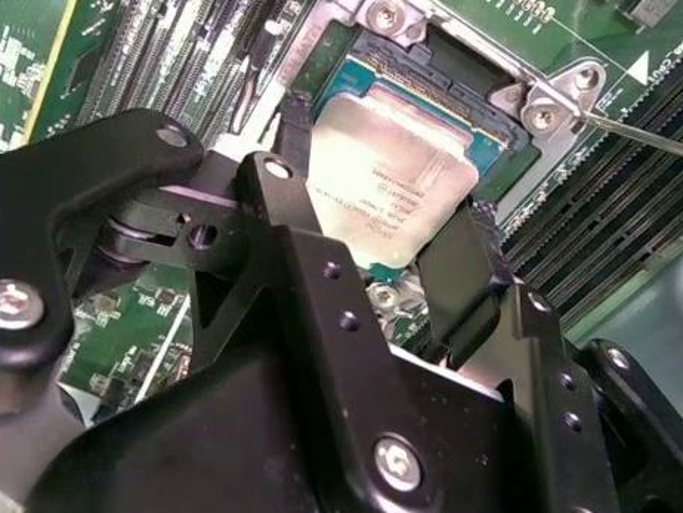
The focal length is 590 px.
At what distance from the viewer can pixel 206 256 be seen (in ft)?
0.348

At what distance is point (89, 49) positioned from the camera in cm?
12.6

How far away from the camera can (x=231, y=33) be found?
13.7cm

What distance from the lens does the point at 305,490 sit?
0.063m

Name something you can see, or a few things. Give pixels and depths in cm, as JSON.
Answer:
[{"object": "cpu", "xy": [386, 175], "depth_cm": 14.4}]

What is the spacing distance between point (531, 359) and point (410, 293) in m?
0.086

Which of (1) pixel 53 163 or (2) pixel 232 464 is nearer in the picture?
(2) pixel 232 464

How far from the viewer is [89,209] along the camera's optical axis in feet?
0.266

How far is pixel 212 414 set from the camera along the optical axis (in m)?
0.065

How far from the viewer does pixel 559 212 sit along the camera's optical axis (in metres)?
0.163

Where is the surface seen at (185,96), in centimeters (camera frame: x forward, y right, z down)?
(14.6, -4.0, -4.1)

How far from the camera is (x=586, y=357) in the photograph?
0.116m

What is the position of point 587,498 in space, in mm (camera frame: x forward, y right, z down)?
(74, 30, 30)

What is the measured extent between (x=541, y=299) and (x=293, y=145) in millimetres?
61

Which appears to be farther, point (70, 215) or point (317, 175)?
point (317, 175)

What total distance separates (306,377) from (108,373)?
0.169 meters

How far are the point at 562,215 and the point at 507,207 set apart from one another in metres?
0.015

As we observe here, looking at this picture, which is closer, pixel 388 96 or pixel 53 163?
pixel 53 163
